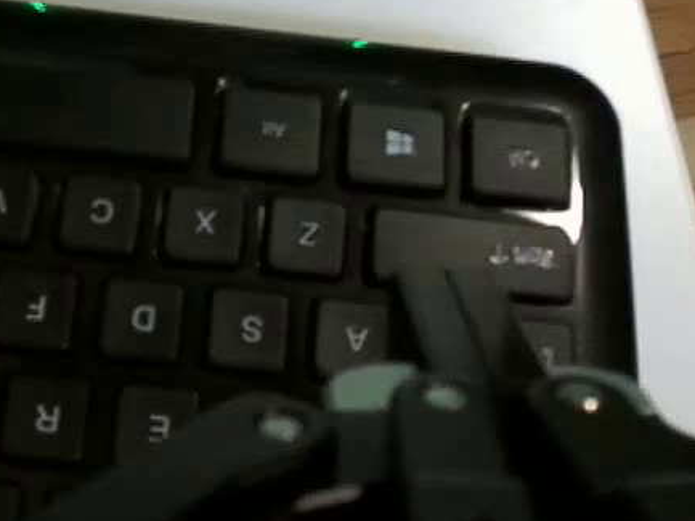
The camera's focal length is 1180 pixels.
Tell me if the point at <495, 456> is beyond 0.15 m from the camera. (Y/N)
N
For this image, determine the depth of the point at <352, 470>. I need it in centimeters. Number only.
12.5
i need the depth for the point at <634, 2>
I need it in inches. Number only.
10.3
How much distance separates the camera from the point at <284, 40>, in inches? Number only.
9.1
